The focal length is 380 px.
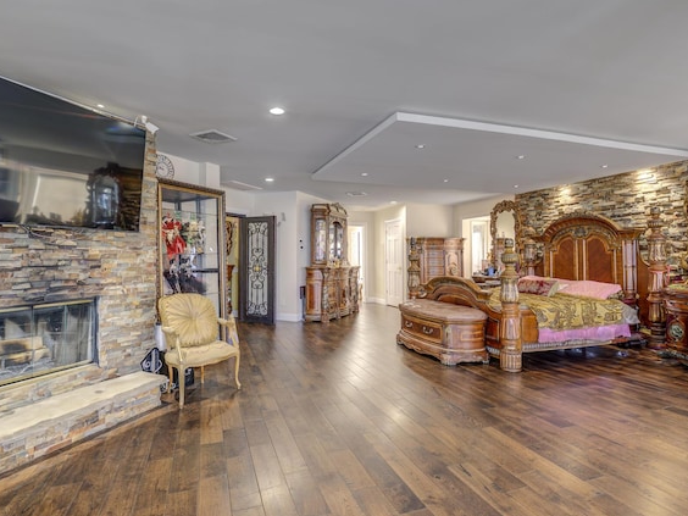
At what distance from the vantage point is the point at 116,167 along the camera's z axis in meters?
3.18

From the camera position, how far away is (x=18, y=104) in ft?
8.32

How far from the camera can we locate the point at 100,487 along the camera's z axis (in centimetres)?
206

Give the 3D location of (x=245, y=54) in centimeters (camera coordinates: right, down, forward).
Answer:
(-64, -132, 245)

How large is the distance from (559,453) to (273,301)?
522 centimetres

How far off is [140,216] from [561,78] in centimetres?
368

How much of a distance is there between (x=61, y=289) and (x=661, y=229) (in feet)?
23.0

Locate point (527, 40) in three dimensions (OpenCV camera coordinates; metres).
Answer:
(1.10, -1.31, 2.37)

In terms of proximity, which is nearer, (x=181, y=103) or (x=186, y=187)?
(x=181, y=103)

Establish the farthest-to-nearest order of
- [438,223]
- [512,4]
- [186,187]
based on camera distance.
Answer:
[438,223] → [186,187] → [512,4]

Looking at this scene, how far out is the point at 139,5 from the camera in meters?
1.94

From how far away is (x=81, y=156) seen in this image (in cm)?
292

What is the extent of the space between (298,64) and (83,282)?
96.4 inches

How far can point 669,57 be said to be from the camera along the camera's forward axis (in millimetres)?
2641

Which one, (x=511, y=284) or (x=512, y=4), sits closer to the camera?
(x=512, y=4)

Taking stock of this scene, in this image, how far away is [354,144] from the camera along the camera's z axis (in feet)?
14.1

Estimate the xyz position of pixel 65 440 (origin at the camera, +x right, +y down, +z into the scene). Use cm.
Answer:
(-189, 124, 251)

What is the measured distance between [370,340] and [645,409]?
3254 millimetres

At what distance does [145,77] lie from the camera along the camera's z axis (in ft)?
8.97

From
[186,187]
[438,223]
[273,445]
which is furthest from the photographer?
[438,223]

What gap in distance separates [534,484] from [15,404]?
3.45 meters

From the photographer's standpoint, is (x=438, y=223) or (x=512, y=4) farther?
(x=438, y=223)

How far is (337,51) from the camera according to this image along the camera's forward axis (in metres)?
2.45
